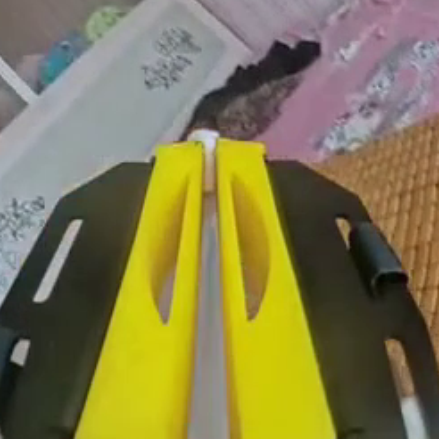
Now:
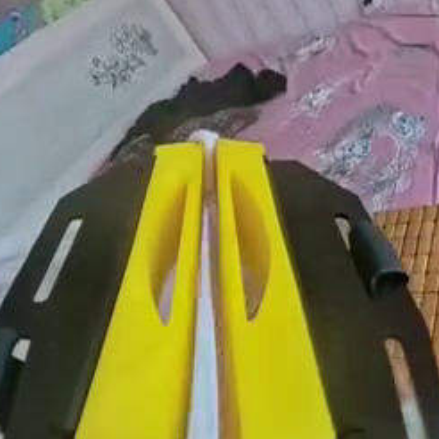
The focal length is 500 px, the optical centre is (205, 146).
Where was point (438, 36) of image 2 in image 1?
out of view
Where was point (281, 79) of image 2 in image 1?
[315, 45]
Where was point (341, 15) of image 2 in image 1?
out of view
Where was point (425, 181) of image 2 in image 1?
out of view
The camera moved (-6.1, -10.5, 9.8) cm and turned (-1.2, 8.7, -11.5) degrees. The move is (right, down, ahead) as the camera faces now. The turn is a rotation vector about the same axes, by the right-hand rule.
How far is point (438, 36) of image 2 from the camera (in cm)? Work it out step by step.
Match in image 1: out of view, so can't triangulate
Depth by eye: about 129.2 cm
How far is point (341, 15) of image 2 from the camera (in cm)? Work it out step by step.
Match in image 1: out of view, so can't triangulate
Depth by eye: about 180.9 cm
